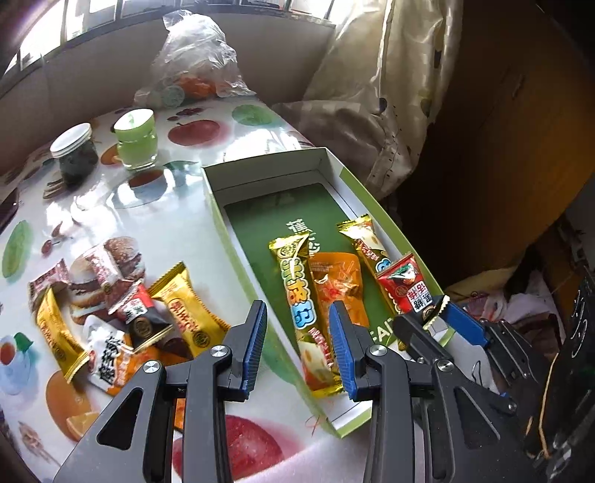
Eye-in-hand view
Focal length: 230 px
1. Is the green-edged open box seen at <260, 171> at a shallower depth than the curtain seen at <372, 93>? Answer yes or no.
yes
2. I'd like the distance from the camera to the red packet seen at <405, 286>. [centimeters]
17.0 cm
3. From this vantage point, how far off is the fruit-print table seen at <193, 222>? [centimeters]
20.3 cm
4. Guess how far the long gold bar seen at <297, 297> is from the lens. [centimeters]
16.1 cm
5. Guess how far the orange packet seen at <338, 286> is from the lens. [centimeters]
18.9 cm
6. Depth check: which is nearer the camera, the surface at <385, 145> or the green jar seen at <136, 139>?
the green jar seen at <136, 139>
